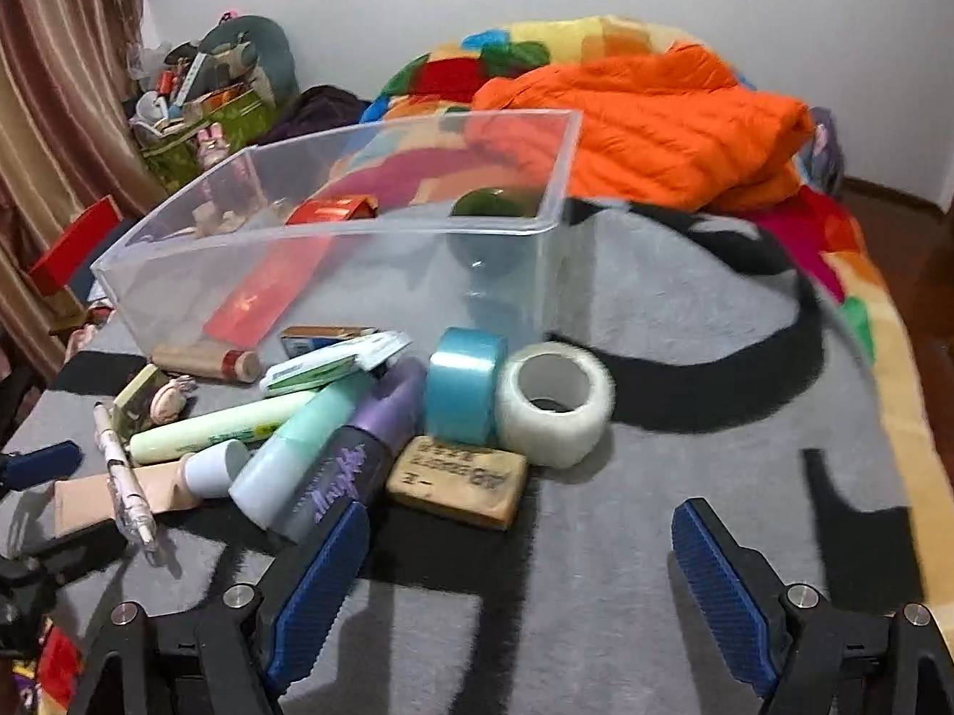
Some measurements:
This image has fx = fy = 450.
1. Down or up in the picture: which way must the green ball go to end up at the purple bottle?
down
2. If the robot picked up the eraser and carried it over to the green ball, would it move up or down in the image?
up
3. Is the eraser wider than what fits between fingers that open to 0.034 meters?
no
